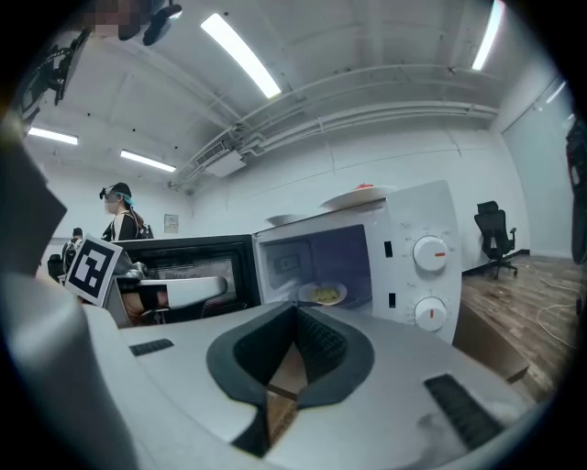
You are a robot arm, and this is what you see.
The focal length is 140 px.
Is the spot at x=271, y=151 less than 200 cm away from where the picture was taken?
no

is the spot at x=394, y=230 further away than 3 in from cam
yes

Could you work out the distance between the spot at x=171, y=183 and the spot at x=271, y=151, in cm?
301.9 cm

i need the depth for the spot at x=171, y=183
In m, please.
3.011 m

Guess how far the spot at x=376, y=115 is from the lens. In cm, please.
156.8 cm

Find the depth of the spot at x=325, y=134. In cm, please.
228.1 cm

